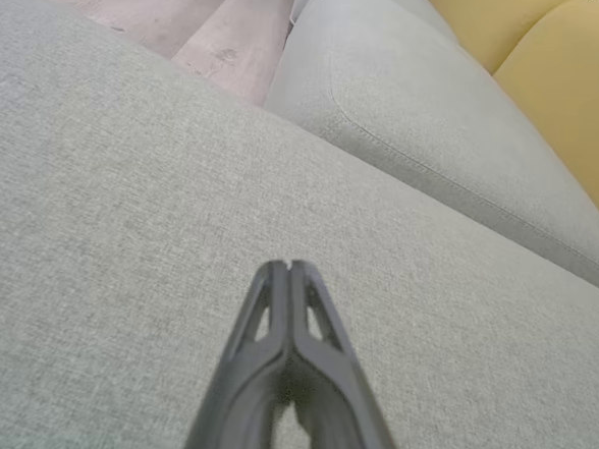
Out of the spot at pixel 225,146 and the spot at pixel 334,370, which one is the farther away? The spot at pixel 225,146
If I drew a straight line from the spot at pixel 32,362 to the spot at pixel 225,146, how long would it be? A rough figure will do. About 18 cm
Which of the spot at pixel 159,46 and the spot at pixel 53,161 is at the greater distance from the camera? The spot at pixel 159,46
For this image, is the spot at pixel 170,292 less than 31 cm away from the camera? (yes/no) Yes
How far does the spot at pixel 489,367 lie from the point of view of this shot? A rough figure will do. About 25 cm
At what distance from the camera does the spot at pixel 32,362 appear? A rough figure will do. About 14 cm
